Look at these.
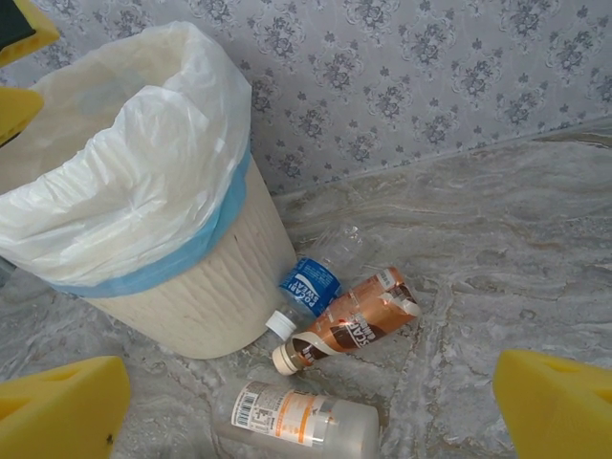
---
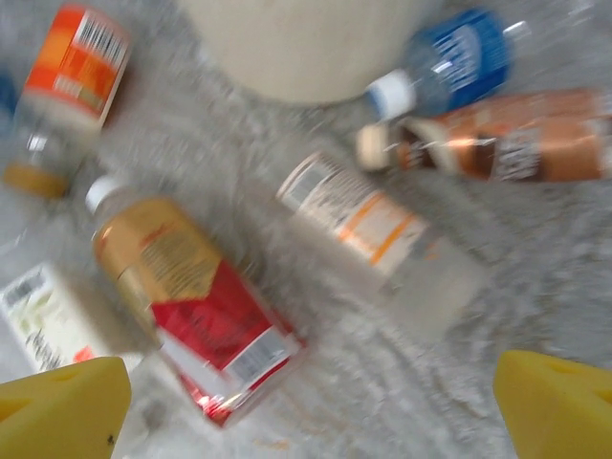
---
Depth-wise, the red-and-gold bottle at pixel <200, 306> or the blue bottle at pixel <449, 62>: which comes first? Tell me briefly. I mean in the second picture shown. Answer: Going with the red-and-gold bottle.
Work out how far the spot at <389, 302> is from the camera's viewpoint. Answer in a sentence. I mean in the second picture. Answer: The camera is 0.220 m from the spot at <389, 302>.
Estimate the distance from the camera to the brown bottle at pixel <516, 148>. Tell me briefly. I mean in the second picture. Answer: Estimated at 0.228 m.
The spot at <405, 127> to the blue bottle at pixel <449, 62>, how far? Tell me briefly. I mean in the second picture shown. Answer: Looks like 0.049 m.
